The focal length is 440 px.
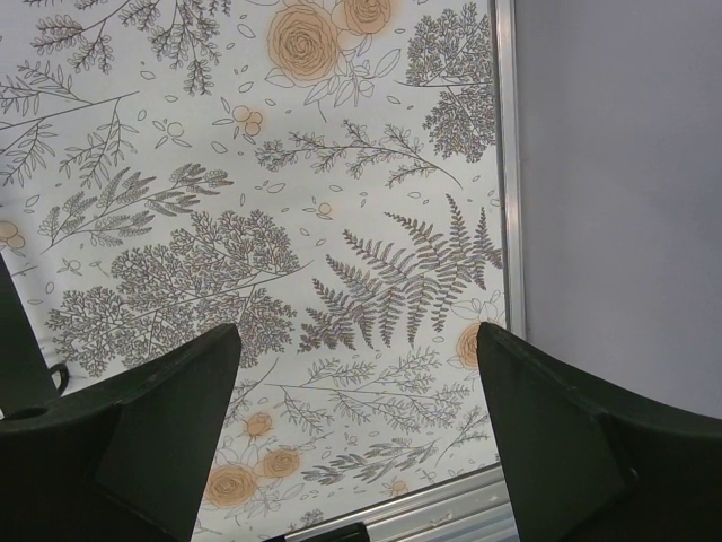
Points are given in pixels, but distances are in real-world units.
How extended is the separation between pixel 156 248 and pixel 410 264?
0.160 metres

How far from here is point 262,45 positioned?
0.238 metres

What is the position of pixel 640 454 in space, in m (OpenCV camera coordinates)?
(0.040, 0.025, 0.062)

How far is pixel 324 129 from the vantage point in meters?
0.260

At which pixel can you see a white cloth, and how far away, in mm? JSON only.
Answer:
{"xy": [226, 226], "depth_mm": 265}

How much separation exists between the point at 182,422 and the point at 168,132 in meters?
0.191

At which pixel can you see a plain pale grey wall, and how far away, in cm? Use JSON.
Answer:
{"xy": [609, 169], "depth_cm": 24.8}

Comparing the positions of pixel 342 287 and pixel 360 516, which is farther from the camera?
pixel 360 516

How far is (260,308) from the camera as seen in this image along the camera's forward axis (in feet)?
0.943

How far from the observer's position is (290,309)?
0.959 ft

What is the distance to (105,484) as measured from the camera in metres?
0.071

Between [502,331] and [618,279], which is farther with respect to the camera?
[618,279]

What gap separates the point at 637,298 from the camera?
10.09 inches

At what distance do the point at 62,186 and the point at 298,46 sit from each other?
0.149m

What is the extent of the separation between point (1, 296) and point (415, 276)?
23.2 cm

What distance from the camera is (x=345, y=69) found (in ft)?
0.827

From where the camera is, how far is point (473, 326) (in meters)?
0.331

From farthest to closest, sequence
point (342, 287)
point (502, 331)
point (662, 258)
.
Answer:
point (342, 287) → point (662, 258) → point (502, 331)

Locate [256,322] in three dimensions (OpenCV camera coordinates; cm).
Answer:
(-6.8, 3.0, 29.0)
